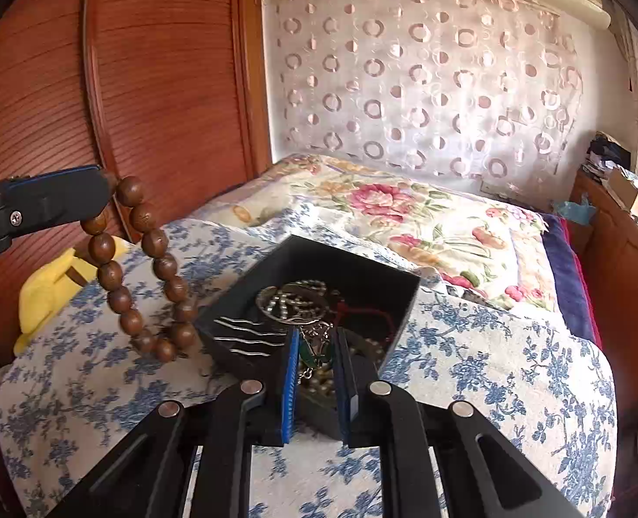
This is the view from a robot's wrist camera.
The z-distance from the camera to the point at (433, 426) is 6.3 cm.
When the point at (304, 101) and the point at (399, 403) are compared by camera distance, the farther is the point at (304, 101).
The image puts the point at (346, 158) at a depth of 202.3 cm.
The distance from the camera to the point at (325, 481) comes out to 13.2 cm.
